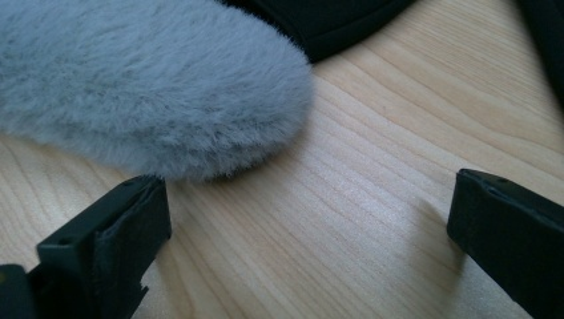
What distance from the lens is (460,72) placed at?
0.128 metres

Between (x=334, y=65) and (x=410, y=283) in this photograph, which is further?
(x=334, y=65)

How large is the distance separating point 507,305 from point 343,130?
0.075 meters

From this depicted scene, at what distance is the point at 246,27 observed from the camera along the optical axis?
3.46 inches

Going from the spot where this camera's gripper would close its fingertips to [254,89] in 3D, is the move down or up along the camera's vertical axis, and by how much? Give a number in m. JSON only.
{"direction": "up", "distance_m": 0.026}

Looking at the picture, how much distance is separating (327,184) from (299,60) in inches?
1.71

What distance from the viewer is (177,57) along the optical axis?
0.257 ft

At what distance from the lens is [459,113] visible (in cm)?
11.8

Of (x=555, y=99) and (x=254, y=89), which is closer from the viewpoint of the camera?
(x=254, y=89)

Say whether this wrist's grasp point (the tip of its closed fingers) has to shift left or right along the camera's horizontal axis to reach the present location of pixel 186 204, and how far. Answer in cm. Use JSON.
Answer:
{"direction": "left", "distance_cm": 4.2}

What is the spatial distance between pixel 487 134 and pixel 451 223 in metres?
0.049

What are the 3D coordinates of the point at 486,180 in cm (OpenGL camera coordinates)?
(5.3, -0.5, -7.4)

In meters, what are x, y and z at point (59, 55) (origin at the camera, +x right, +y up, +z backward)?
(-0.059, 0.028, -0.077)

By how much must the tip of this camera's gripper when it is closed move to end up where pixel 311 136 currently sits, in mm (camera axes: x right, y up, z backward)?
(3, 16, -1)

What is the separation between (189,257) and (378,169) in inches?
2.84

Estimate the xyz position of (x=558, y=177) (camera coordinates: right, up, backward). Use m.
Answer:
(0.101, -0.007, -0.105)

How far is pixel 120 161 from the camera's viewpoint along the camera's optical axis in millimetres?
88

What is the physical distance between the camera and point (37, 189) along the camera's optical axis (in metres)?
0.102

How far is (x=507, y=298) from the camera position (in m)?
0.087

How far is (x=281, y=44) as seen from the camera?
9.0 cm

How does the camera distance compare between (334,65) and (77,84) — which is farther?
(334,65)

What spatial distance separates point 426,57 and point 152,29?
0.116 meters

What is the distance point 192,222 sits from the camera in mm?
98

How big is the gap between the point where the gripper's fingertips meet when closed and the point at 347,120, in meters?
0.029

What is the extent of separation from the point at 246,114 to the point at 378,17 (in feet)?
0.308
